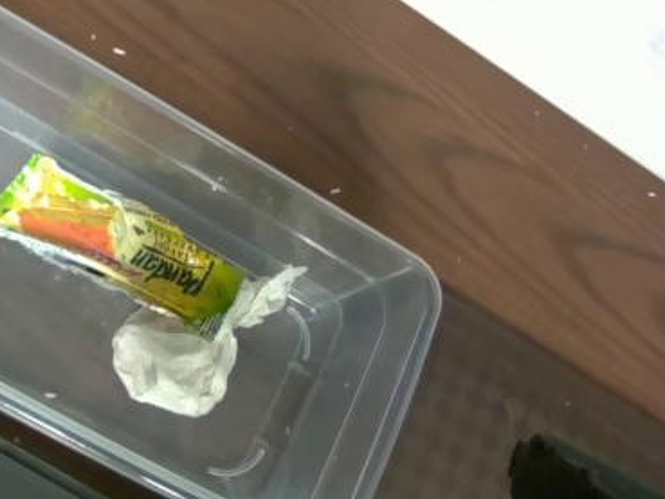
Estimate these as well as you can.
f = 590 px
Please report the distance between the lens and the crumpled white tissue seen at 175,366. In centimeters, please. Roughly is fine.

approximately 28 cm

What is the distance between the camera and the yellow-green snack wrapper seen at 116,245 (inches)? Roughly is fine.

approximately 11 in

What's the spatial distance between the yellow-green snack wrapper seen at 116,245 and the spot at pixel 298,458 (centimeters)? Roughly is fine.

approximately 14 cm

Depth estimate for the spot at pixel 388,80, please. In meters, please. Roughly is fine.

approximately 0.43 m

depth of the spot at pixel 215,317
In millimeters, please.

approximately 285 mm

